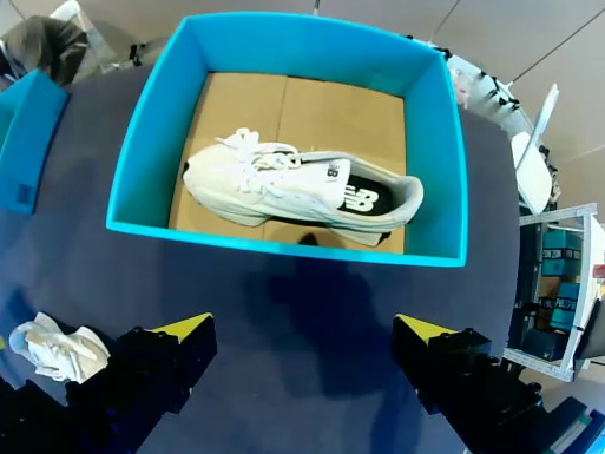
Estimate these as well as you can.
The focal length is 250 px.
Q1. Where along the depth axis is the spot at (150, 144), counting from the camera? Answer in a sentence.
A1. The distance from the camera to the spot at (150, 144) comes out to 0.245 m.

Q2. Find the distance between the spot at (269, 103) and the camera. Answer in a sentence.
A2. Relative to the camera, the spot at (269, 103) sits at a depth of 0.361 m.

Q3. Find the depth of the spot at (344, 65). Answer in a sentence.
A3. The distance from the camera to the spot at (344, 65) is 0.328 m.

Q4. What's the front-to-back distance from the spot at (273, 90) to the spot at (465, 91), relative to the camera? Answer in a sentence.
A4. Seen from the camera, the spot at (465, 91) lies further off than the spot at (273, 90) by about 0.824 m.

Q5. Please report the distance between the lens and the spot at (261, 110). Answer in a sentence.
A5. Seen from the camera, the spot at (261, 110) lies at a depth of 0.358 m.

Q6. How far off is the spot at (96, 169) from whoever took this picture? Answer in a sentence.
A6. The camera sees the spot at (96, 169) at a depth of 0.329 m.

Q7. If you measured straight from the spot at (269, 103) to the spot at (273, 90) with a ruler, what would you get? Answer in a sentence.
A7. The estimated distance from the spot at (273, 90) to the spot at (269, 103) is 0.027 m.

